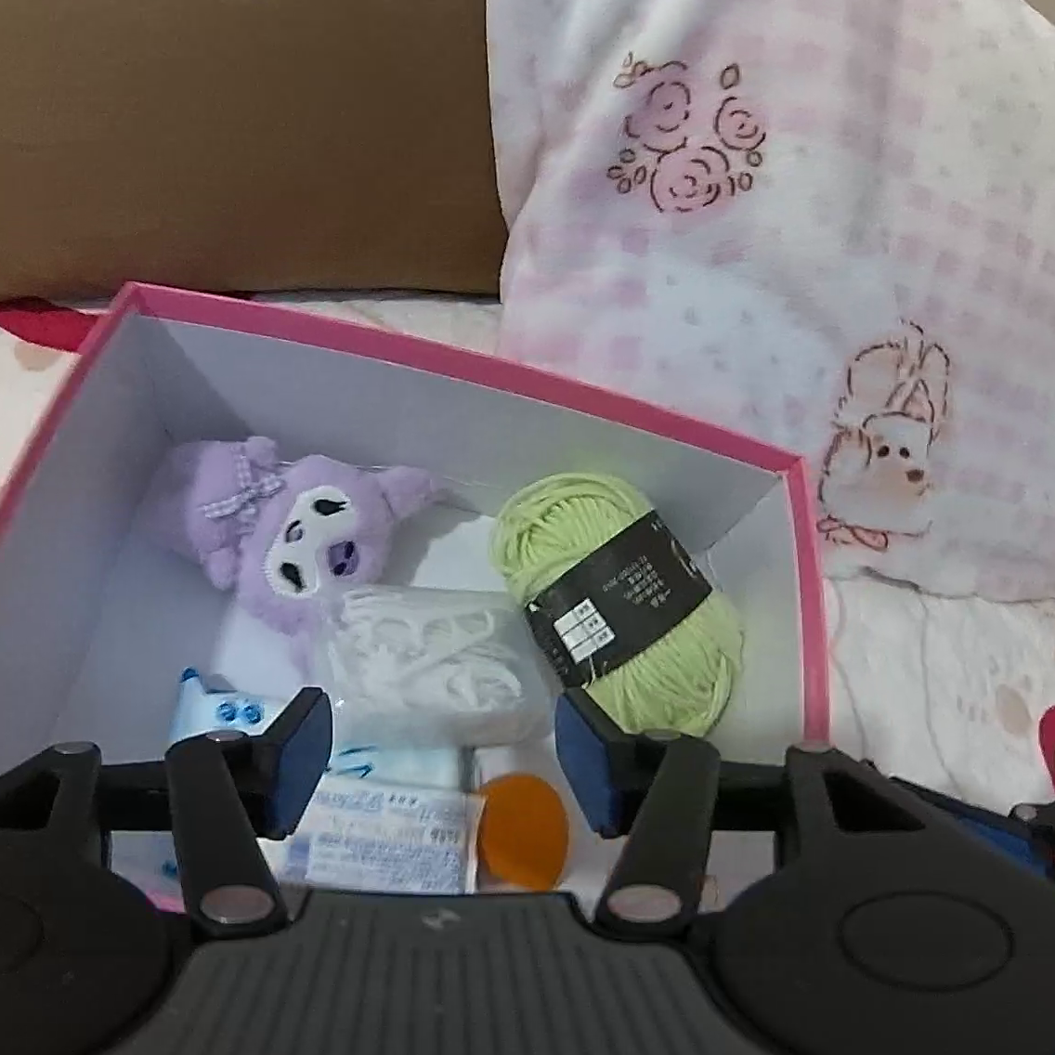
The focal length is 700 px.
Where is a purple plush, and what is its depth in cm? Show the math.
Pixel: (276, 532)
Edge pixels: (219, 442), (377, 578)
Apparent size = sqrt((377 - 219)**2 + (578 - 442)**2) = 208 px
Real size ~ 8.9 cm
Distance from the camera = focal length * real size / apparent size = 700 * 8.9 / 208 = 30.0 cm
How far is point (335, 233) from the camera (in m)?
0.336
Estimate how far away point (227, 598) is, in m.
0.302
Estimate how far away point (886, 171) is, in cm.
24.4
